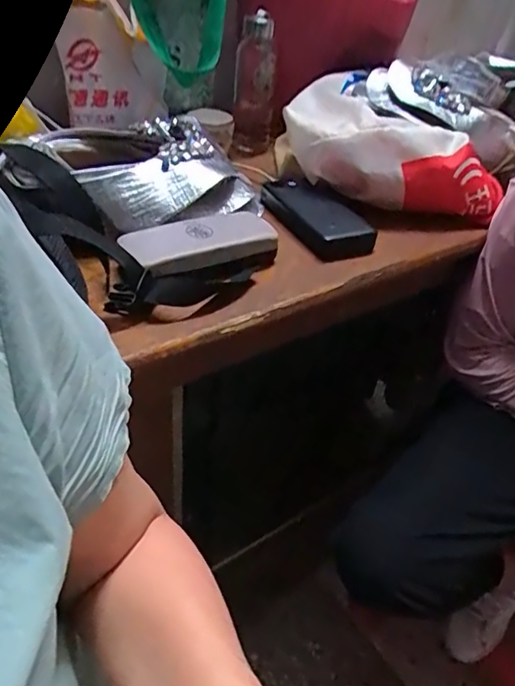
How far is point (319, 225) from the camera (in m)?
0.62
